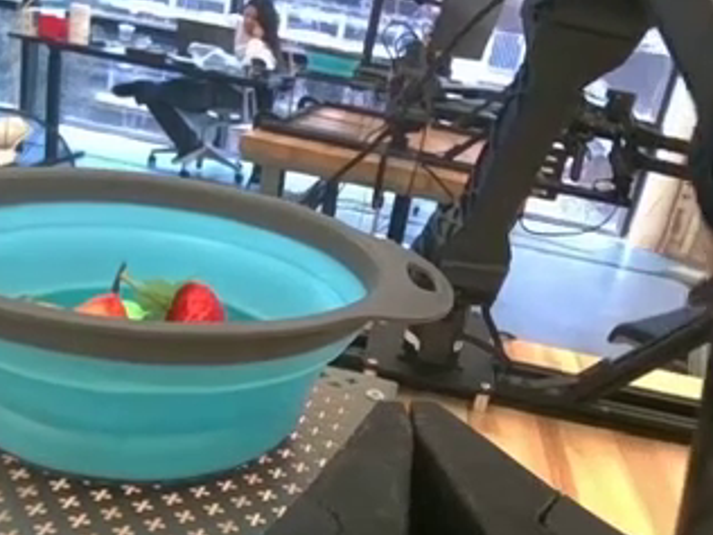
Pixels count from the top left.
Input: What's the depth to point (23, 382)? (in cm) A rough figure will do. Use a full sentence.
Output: Point (23, 382) is at a depth of 22 cm.
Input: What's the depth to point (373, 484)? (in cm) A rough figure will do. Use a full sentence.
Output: Point (373, 484) is at a depth of 7 cm.
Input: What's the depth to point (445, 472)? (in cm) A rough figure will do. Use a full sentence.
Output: Point (445, 472) is at a depth of 8 cm.
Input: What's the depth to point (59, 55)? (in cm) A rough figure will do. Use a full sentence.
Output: Point (59, 55) is at a depth of 391 cm.
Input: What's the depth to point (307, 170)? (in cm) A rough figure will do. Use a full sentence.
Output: Point (307, 170) is at a depth of 186 cm.
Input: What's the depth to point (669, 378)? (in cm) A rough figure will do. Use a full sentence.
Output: Point (669, 378) is at a depth of 82 cm.
